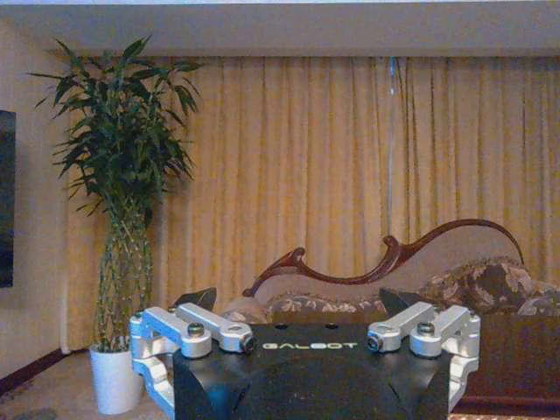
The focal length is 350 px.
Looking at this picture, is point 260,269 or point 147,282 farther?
point 260,269

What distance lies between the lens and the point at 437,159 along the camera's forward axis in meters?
2.655

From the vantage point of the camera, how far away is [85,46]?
241.7 centimetres

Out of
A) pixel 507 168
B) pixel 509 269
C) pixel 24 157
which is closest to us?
pixel 509 269

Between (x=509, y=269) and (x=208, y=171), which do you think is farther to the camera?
(x=208, y=171)

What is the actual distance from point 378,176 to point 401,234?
47.2 centimetres

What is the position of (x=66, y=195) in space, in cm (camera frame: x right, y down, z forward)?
(-166.8, -14.6, 265.8)

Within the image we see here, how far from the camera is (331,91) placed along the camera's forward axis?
266.4 cm

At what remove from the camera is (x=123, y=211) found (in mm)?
1983

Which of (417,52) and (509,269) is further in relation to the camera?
(417,52)

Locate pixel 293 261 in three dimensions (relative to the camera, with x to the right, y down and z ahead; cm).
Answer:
(7.3, 28.6, 210.9)

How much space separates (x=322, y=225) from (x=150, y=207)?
1.237 metres

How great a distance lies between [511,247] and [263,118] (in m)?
1.890

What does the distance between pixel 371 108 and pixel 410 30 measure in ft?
1.991

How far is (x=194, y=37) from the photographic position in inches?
90.13

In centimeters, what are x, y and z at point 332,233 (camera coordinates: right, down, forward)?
(38.5, 14.4, 264.1)

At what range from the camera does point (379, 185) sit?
261.3 cm

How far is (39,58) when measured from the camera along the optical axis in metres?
2.383

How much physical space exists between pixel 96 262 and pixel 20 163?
0.852m

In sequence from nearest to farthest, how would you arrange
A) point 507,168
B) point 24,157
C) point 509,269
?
point 509,269 < point 24,157 < point 507,168

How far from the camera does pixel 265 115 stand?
2.669 m

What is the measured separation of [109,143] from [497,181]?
2.717m

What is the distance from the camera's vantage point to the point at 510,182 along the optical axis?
8.661 ft
